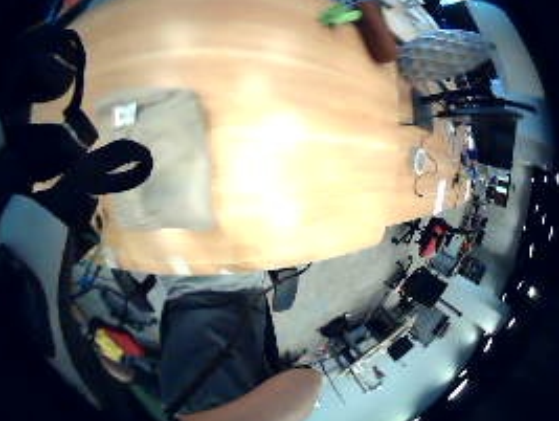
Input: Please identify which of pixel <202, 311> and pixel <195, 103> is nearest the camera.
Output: Pixel <195, 103>
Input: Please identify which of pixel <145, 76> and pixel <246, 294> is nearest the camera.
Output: Pixel <145, 76>
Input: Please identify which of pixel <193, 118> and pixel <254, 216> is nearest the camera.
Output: Pixel <193, 118>
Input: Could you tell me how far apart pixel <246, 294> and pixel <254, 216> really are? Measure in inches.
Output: Around 14 inches
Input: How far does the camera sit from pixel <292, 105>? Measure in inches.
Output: Around 11 inches
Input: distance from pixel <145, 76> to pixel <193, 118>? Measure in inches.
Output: Around 6 inches
